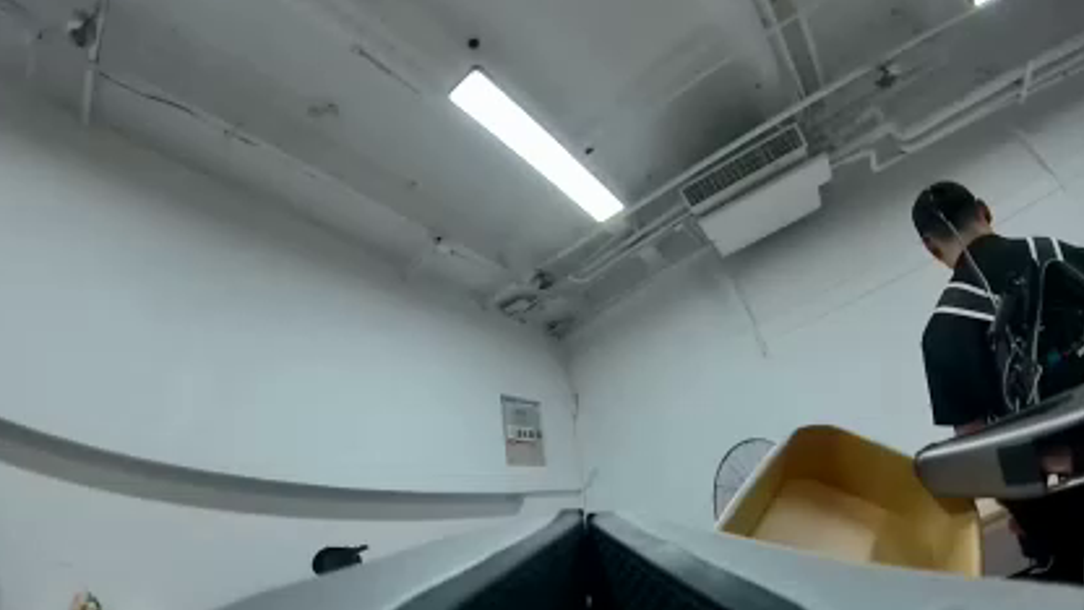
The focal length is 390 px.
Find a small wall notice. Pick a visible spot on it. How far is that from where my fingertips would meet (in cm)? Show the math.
Where the fingertips would meet: at (612, 506), depth ≈ 11.0 cm
Small wall notice: at (519, 428), depth ≈ 310.9 cm
Forward = object depth − fingertip depth = 310.9 − 11.0 = 299.9 cm
Right of the fingertips ≈ -54.4 cm
Down from the fingertips ≈ 78.5 cm
Distance = √(forward² + right² + down²) = √(299.9² + (-54.4)² + 78.5²) = 314.7 cm
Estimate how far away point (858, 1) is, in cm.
183.3
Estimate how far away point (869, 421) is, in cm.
228.4
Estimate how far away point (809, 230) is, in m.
2.895
